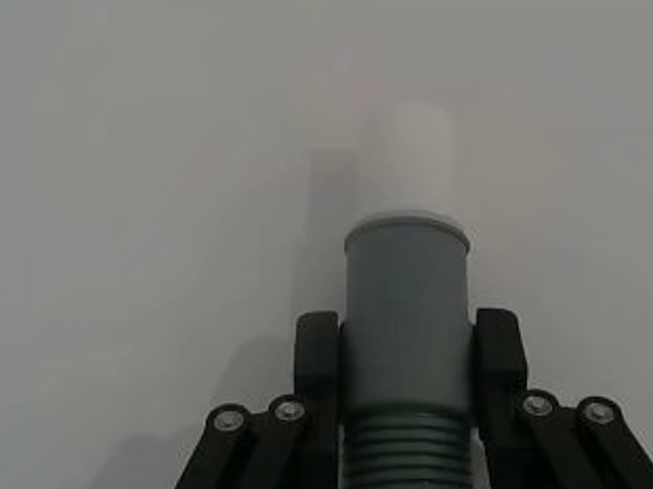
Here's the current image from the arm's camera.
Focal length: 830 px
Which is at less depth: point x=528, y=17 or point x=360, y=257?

point x=360, y=257

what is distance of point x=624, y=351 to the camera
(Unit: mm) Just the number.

182

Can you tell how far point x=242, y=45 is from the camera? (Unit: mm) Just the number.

238

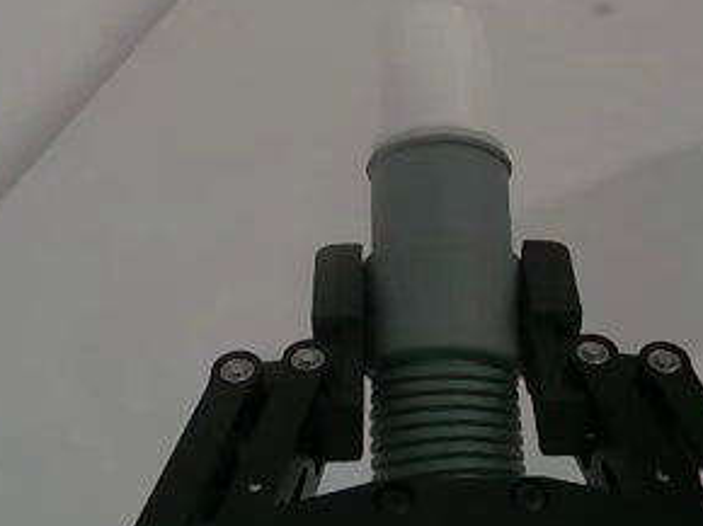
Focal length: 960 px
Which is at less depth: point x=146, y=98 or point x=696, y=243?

point x=696, y=243

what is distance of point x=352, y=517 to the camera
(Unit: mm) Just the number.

114

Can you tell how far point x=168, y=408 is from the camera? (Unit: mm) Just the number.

313

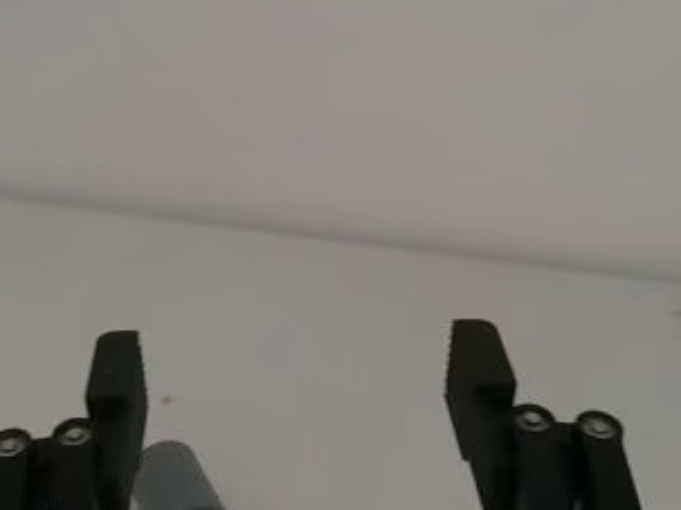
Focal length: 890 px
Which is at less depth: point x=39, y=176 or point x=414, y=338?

point x=414, y=338

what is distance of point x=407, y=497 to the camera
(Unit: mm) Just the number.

342

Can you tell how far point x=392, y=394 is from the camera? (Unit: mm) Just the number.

390

